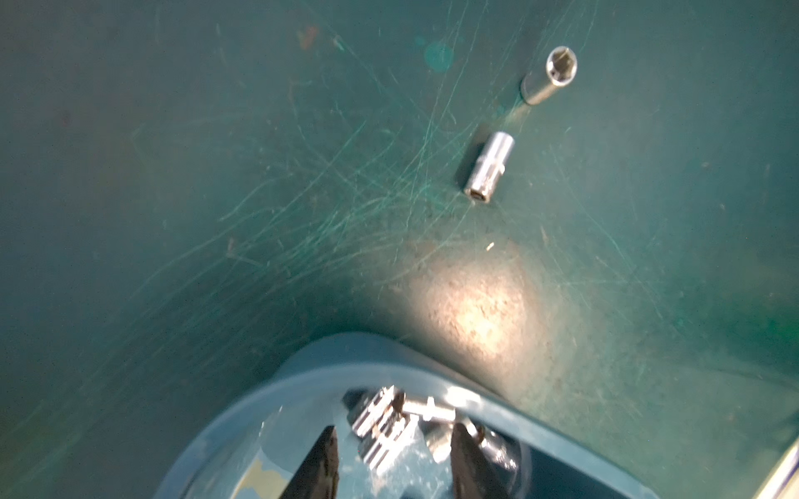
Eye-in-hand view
Lining up the fingers on the long chromed socket at (x=542, y=84) means moving them 2.5 inches to the right and 3.8 inches up.
For the fingertips to be even with the long chromed socket at (x=542, y=84), the arm must advance 3.1 inches.
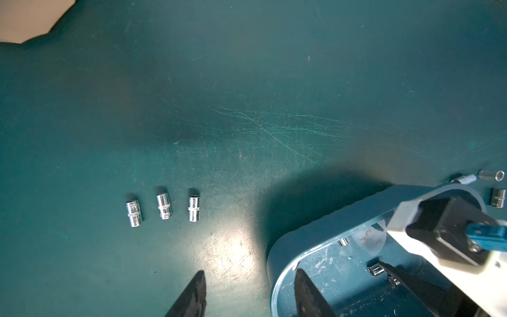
For the fingertips to be even with the short socket at (x=194, y=199), the arm must advance 3.7 inches.
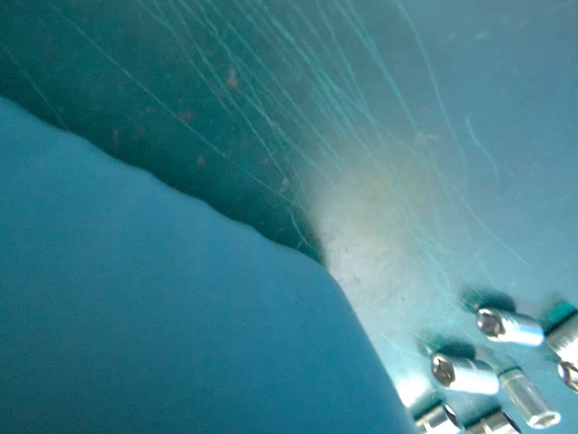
For the fingertips to be even with the chrome socket at (x=538, y=413), the arm must advance 0.3 inches.
